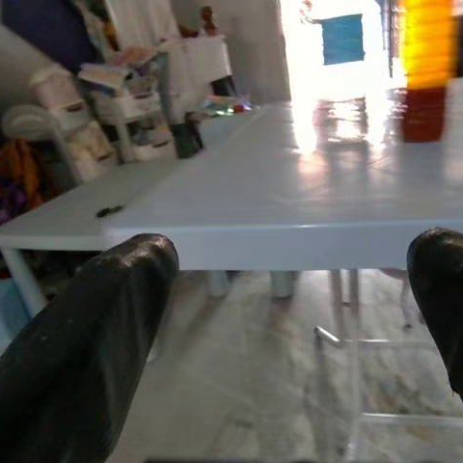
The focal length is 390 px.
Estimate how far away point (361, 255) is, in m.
0.278
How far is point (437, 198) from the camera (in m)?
0.299
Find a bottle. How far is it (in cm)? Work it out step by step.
Position in the image: (430, 24)
Edges: (405, 70), (452, 70)
Size in pixels = 452 - 405 = 47 px
Physical size ≈ 4.8 cm
Distance from the camera = focal length · physical size / size in pixels = 390 · 4.8 / 47 = 39.8 cm
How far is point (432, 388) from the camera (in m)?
0.948
